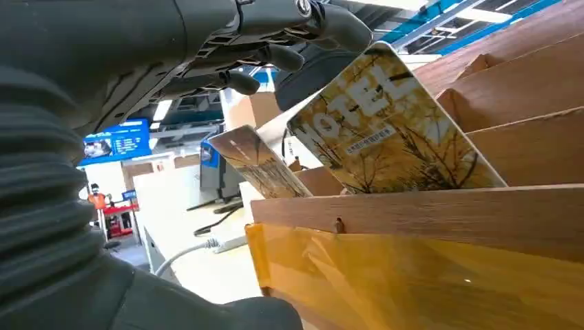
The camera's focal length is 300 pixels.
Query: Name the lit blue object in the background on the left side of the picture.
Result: A display screen or sign
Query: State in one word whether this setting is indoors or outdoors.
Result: Indoors
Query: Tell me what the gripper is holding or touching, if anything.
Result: Nothing clearly in its grasp
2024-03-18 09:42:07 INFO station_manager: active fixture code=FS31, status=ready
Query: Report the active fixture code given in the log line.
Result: The active fixture code is FS31.
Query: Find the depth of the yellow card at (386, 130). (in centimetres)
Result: About 8.7 cm from the camera.
